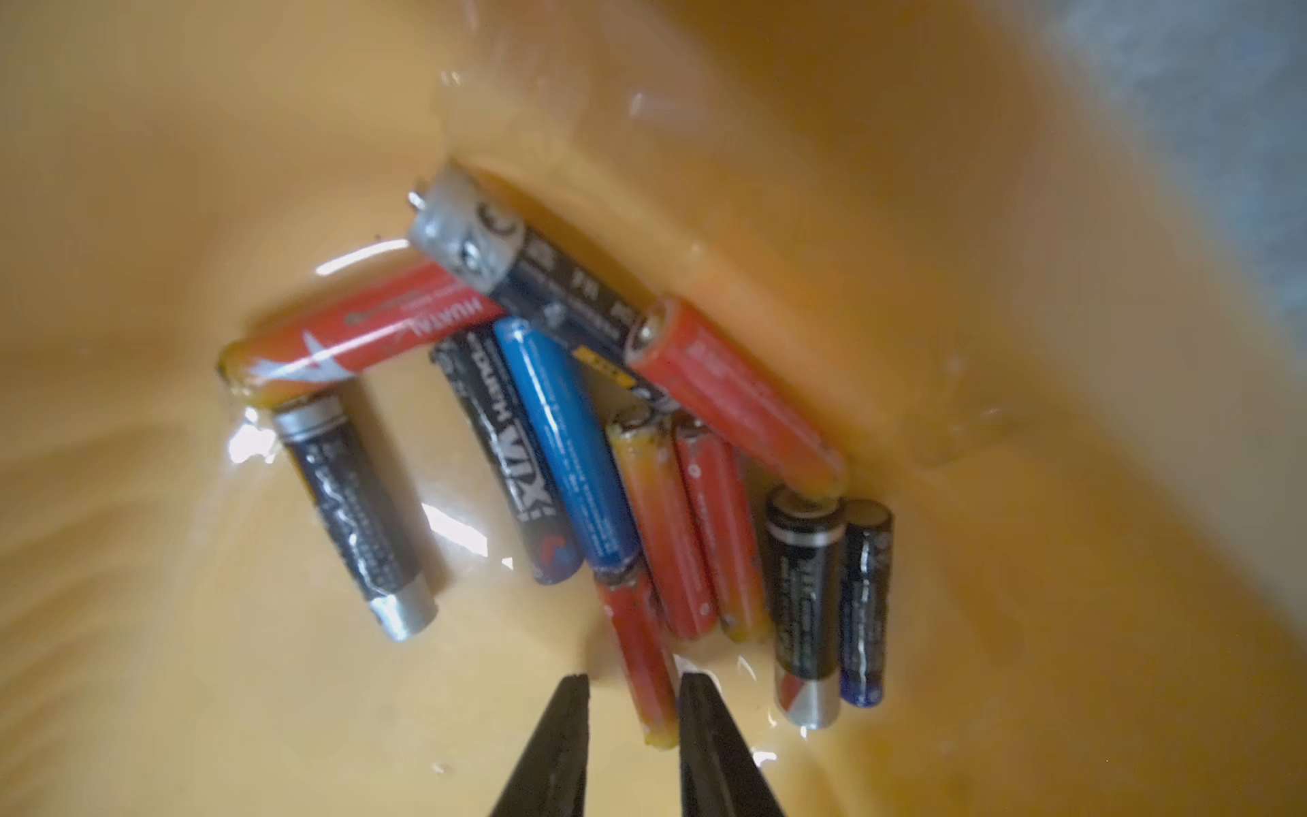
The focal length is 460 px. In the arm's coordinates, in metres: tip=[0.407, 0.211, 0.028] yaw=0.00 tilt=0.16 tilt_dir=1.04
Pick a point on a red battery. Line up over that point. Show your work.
Red battery: pixel (644, 658)
Going straight down, the gripper lands at: (635, 695)
Gap right in the picture ≈ 0.002 m
Gap up in the picture ≈ 0.010 m
Picture right, in the arm's axes = (cos(yaw), sin(yaw)) = (cos(0.00), sin(0.00)) = (1.000, 0.000)
Picture up, in the arm's axes = (-sin(yaw), cos(yaw)) = (0.000, 1.000)
Move = gap right * picture right + gap up * picture up = 0.002 * (1.000, 0.000) + 0.010 * (0.000, 1.000) = (0.002, 0.010) m
Goal = tip + move = (0.407, 0.211) + (0.002, 0.010) = (0.409, 0.221) m
Length of the move = sqrt(0.002^2 + 0.010^2) = 0.010 m
Lined up before the move (within 0.02 m)? 0.010 < 0.02, so yes
